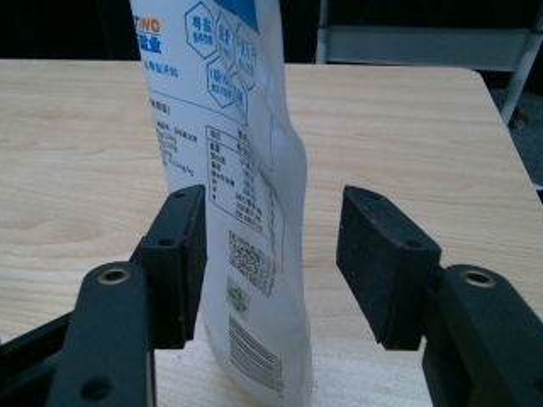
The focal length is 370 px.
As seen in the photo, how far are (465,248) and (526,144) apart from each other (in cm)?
149.0

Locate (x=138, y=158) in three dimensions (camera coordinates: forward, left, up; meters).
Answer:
(0.313, 0.116, 0.039)

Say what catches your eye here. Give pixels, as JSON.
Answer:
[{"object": "white pouch", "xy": [241, 178]}]

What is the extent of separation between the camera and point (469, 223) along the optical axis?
0.776 feet

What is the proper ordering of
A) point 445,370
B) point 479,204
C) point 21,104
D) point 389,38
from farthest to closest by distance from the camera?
1. point 389,38
2. point 21,104
3. point 479,204
4. point 445,370

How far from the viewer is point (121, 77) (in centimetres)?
47.8

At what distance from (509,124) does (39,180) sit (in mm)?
1733

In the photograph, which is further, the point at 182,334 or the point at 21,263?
the point at 21,263

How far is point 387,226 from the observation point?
84 mm

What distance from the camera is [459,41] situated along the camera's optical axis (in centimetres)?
140.6

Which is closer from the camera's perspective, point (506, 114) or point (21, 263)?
point (21, 263)

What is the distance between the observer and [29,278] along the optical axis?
0.694 feet

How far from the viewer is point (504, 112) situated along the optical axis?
144.1 cm

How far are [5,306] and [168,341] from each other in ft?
0.588

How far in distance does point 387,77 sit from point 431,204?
225 millimetres

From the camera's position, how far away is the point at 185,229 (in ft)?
0.257

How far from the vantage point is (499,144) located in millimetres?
304

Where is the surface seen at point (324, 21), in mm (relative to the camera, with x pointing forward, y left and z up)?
(1504, -213, 737)
